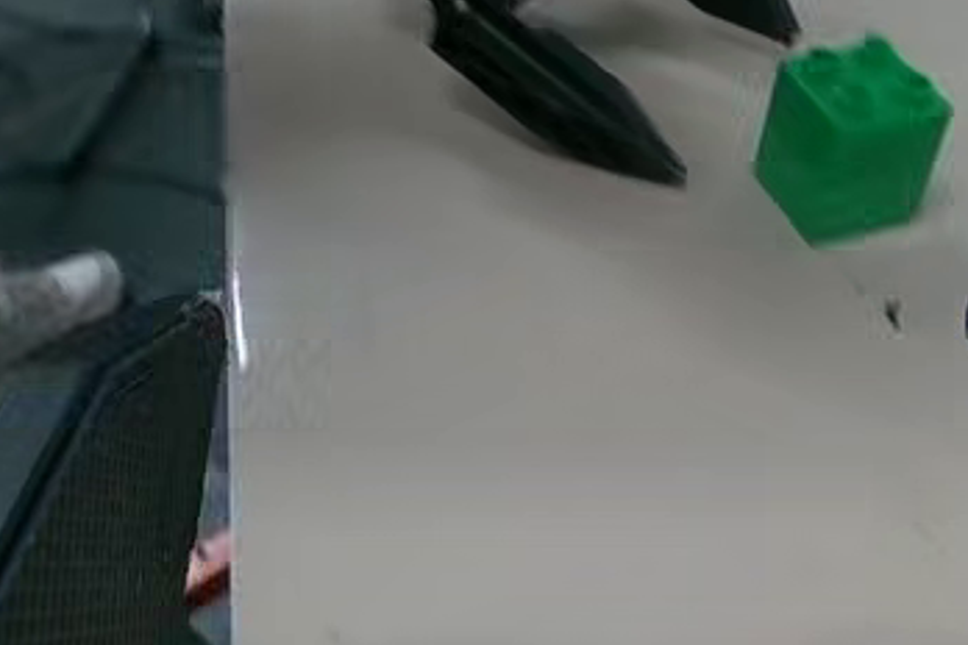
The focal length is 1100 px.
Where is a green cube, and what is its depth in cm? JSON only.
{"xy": [858, 123], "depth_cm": 25.0}
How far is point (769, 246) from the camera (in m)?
0.267
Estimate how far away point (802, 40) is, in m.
0.330
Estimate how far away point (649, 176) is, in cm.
28.5
